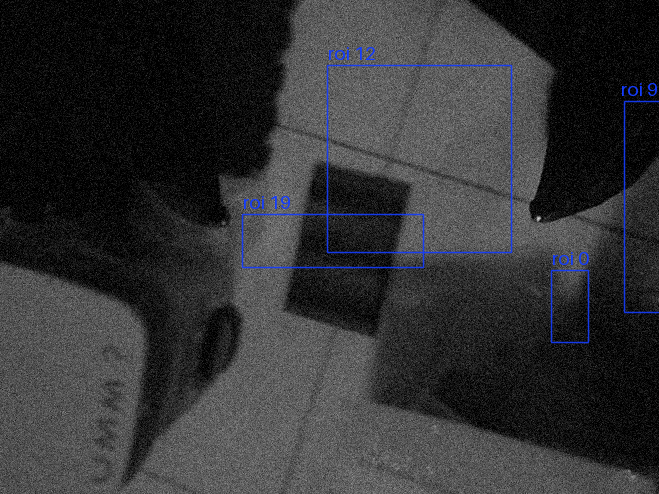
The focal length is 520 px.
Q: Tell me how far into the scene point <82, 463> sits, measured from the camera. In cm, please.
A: 50.8 centimeters
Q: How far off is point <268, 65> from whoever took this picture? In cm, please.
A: 67.7 centimeters
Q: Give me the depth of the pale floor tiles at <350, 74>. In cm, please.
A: 69.0 centimeters
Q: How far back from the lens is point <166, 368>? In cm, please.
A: 53.2 centimeters
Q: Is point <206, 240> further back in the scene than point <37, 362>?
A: Yes
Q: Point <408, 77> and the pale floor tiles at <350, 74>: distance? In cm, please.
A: 7.7 centimeters
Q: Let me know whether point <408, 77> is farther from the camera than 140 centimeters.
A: No
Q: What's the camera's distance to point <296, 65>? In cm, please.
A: 69.9 centimeters
